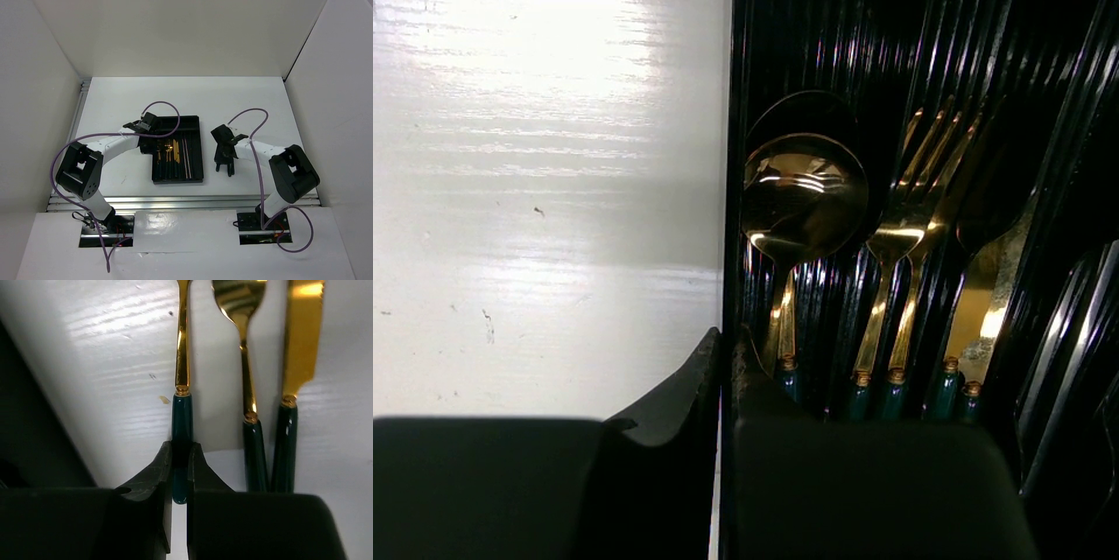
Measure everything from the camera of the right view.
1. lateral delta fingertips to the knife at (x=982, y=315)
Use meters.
0.10 m right
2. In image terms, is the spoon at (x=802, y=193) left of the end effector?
No
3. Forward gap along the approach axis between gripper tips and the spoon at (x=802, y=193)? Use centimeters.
4 cm
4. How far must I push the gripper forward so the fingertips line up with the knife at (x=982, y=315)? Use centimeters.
3 cm
